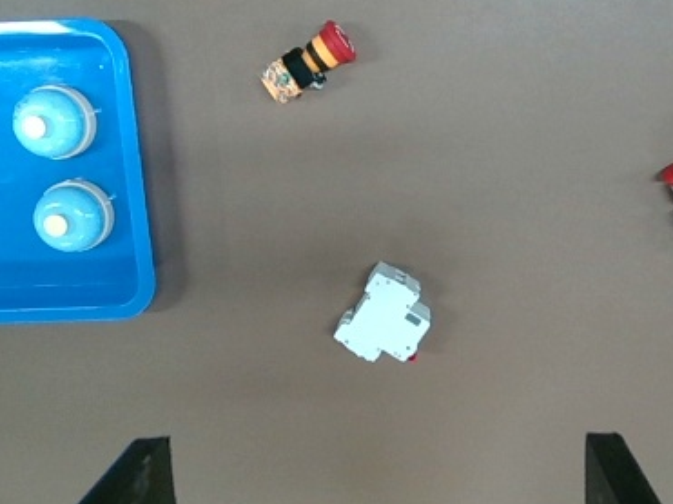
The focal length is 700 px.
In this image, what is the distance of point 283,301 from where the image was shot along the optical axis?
671 mm

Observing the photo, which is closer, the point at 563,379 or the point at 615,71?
the point at 615,71

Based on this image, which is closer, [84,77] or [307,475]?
[84,77]

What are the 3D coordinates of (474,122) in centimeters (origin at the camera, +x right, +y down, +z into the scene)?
(12.1, -11.4, 59.9)

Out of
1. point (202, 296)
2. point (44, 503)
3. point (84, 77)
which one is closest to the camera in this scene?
point (84, 77)

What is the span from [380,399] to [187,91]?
1.104ft

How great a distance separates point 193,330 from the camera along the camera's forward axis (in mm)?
692

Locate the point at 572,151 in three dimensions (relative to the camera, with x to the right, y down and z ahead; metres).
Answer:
(0.207, -0.088, 0.594)

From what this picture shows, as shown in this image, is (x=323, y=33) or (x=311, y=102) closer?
(x=323, y=33)

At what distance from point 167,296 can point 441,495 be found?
1.082ft

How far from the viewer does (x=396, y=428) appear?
693mm

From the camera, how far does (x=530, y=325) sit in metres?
0.65

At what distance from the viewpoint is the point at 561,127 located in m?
0.59

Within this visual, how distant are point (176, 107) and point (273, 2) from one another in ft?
0.41

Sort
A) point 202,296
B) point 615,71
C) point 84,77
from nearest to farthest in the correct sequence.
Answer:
point 615,71 → point 84,77 → point 202,296

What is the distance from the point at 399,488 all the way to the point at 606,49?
0.46 meters

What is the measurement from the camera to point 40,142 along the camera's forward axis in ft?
2.00

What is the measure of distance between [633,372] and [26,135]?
0.58 m

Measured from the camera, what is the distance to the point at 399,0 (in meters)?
0.58

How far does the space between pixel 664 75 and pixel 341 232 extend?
0.32m

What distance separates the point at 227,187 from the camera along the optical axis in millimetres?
647

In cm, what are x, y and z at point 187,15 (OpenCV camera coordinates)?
(-12.7, -20.4, 60.8)

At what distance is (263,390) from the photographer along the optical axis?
0.70 meters
